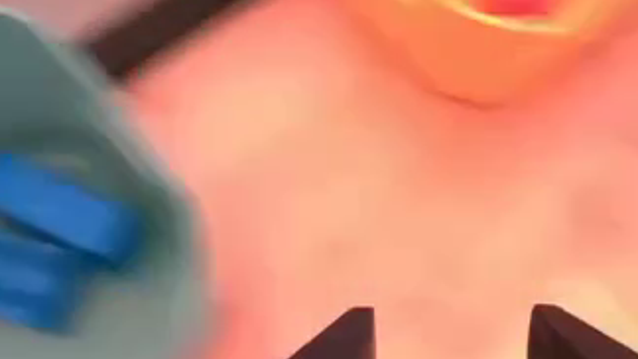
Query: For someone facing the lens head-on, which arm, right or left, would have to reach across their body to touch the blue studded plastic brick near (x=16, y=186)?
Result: left
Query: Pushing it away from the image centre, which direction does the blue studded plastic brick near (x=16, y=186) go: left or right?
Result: left
